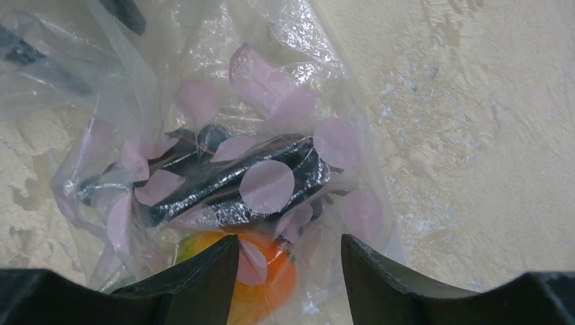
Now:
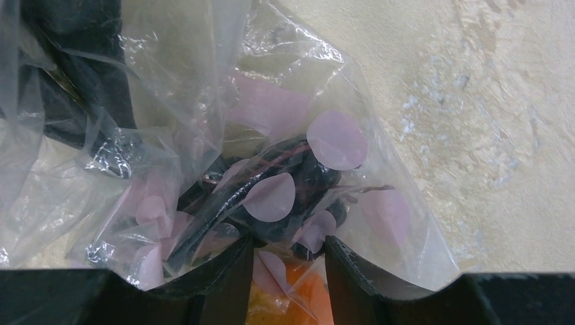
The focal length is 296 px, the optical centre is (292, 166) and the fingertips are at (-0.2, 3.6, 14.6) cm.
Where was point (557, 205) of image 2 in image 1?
[516, 181]
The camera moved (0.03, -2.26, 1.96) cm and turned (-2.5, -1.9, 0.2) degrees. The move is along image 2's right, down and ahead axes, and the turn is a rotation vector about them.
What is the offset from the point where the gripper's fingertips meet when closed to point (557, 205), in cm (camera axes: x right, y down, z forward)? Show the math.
In image 1: (516, 181)
Lens distortion: small
With the camera's turn undone = (516, 181) rotated by (2.5, 1.9, -0.2) degrees = (532, 167)
Disparity in y = 167 - 205 = -38 px
Pixels from centre = 167 - 166 = 1 px
Depth = (focal length × move down - pixels from centre × move ahead) / disparity = (296 × (-2.26) - 1 × 1.96) / (-38) = (-668.96 - 1.96) / (-38) = -670.92 / (-38) = 17.7 cm
Right of the camera ≈ 16.1 cm
Down from the camera ≈ 2.4 cm
Offset = (right, down, depth) - fingertips = (16.1, 2.4, 17.7) - (-0.2, 3.6, 14.6) = (16.3, -1.2, 3.1) cm
Between the fingers? no
